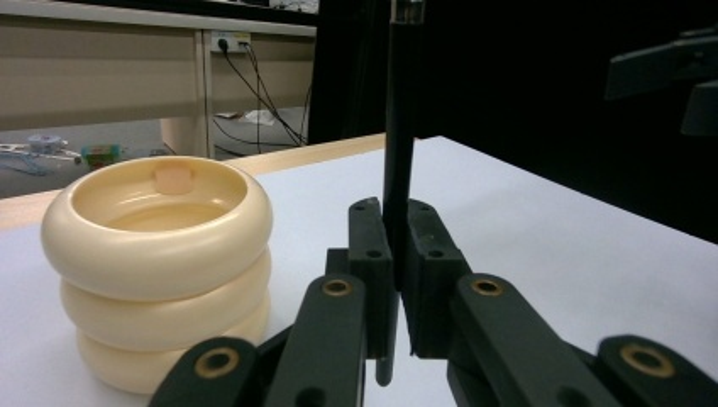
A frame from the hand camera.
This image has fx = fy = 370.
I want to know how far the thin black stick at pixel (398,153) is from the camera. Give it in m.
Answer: 0.087 m
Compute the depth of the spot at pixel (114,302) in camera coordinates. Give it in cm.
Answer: 15.8 cm
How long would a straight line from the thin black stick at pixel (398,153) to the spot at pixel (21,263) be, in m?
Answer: 0.305 m
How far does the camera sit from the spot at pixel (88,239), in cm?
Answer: 14.7 cm
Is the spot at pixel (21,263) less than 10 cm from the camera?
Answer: nope
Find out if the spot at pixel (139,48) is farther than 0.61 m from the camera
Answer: yep
